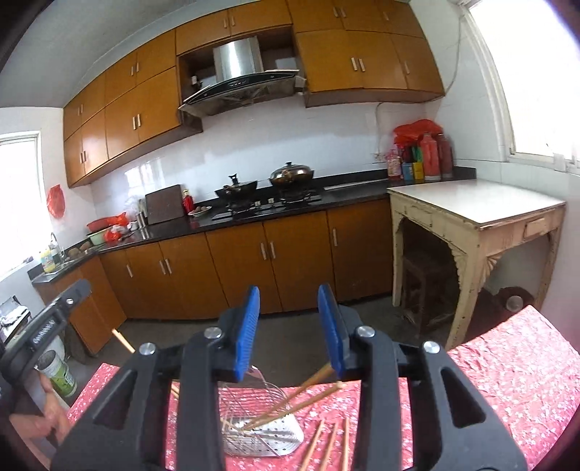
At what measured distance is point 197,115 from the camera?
4.877 feet

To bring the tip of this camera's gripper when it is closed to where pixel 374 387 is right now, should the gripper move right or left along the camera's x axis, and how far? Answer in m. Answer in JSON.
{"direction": "right", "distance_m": 0.024}

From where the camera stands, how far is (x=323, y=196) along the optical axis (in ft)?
4.722

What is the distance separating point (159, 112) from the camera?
1240mm

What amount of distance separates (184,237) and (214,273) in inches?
11.97

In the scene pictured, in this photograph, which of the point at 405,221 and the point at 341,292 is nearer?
the point at 405,221

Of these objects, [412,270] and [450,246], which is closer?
[450,246]

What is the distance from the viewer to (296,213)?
1260mm

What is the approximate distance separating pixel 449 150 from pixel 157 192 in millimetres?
2481

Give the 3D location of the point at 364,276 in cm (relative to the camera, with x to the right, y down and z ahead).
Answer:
(48.9, 26.2, 138.8)

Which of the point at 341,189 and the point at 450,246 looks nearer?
the point at 450,246

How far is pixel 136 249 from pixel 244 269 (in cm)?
84.0

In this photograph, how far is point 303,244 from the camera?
1318mm

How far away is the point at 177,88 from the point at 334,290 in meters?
1.810

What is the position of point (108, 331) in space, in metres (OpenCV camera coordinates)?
(-1.531, 0.807, 1.289)

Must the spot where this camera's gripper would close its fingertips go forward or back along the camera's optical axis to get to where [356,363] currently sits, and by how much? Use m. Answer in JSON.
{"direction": "back", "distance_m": 0.062}

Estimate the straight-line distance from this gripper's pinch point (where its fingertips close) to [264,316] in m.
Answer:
1.509

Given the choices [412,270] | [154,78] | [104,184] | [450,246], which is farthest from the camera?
[104,184]

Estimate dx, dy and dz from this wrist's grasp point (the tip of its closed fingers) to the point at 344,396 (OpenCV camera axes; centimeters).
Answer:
(9.6, 24.3, 17.9)

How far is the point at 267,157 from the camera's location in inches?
66.62

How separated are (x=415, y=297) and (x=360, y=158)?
1.145m

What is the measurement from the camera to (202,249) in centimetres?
133.5

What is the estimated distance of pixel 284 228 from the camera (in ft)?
4.227

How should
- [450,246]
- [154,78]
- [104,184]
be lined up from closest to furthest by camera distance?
[450,246] → [154,78] → [104,184]

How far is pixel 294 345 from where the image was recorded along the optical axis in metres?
1.206

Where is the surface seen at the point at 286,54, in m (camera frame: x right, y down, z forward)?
(-0.023, -1.533, 1.410)

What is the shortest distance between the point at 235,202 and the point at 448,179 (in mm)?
1576
